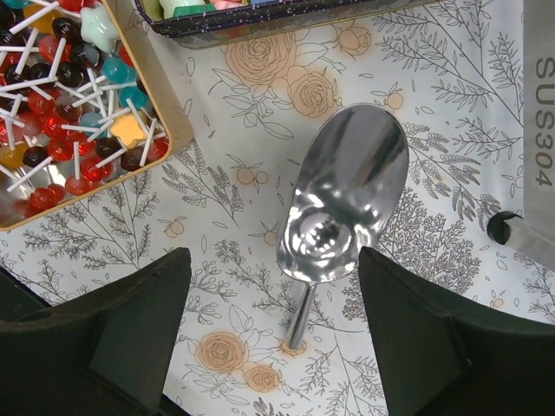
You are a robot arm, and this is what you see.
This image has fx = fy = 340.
Distance between end-effector fingertips and the metal scoop?
56 mm
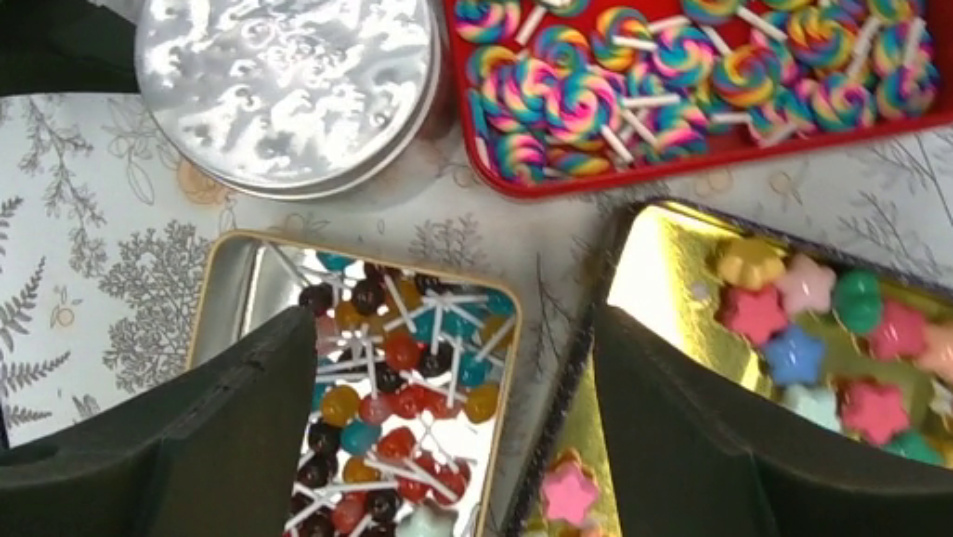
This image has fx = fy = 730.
Distance between end-effector fingertips and the lid near [288, 64]?
97 mm
